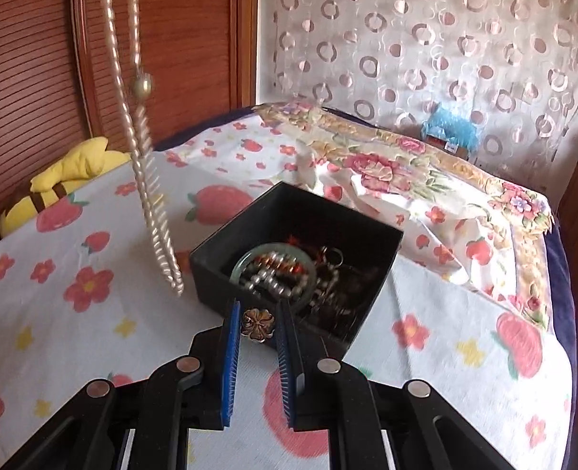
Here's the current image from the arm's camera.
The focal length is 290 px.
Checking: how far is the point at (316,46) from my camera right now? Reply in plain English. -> Along the camera's viewing axis, the point at (316,46) is 1.77 m out.
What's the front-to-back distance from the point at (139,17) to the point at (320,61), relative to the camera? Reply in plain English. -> Measured from the camera, the point at (320,61) sits behind the point at (139,17) by 1.18 m.
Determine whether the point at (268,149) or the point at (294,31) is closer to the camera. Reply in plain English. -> Of the point at (268,149) and the point at (294,31), nearest the camera position is the point at (268,149).
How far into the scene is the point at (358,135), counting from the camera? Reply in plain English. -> The point at (358,135) lies at roughly 1.23 m from the camera.
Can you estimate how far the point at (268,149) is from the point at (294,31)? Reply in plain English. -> Measured point to point, the point at (294,31) and the point at (268,149) are 1.40 m apart.
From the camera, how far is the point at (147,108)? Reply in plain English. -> The point at (147,108) is at a depth of 0.87 m.
